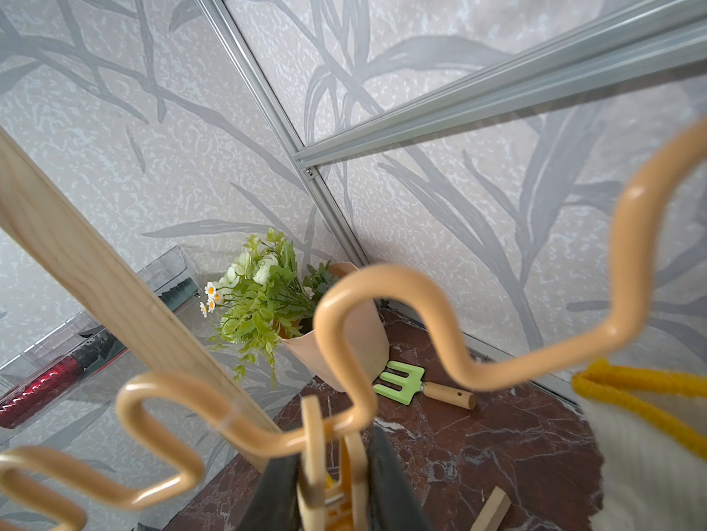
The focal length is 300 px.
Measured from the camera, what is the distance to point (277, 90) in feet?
1.829

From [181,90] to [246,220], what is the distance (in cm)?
24.3

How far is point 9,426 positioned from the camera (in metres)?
0.394

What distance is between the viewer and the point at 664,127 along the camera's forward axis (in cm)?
21.5

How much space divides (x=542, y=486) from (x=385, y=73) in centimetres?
48.1

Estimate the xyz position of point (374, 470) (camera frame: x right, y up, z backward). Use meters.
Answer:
(0.005, -0.047, -0.074)

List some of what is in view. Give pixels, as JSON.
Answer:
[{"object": "wavy tan hanger", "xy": [633, 256]}]

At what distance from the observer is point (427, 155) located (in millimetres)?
387

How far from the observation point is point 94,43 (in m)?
0.451

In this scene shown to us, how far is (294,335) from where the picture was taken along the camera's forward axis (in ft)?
1.679

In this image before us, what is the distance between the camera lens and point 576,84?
8.17 inches

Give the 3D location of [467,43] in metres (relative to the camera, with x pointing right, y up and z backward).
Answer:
(0.098, 0.179, -0.269)

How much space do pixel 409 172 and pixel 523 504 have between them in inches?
15.81

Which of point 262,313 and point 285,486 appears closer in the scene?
point 285,486

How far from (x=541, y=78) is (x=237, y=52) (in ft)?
1.724

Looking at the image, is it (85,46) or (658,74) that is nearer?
(658,74)

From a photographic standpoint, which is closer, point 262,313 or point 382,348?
point 262,313

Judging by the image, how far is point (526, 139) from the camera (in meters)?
0.285
